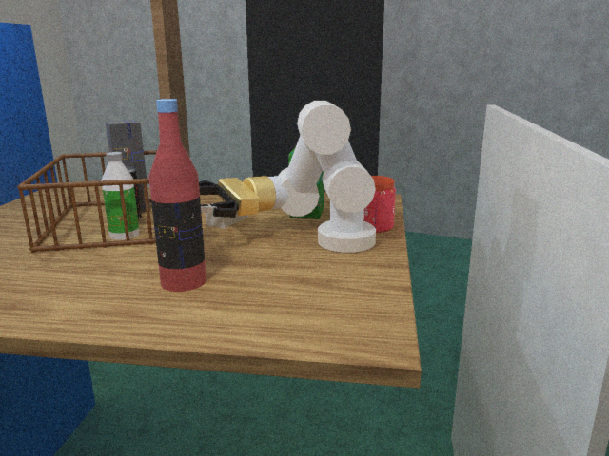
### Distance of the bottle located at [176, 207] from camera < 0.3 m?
no

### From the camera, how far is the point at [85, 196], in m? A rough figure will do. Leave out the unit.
1.39

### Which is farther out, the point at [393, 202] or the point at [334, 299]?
point at [393, 202]

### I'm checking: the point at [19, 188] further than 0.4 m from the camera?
yes

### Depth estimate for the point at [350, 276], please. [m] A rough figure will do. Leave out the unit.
0.88

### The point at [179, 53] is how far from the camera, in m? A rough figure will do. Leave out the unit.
2.43

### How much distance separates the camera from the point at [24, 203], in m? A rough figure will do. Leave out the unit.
0.96

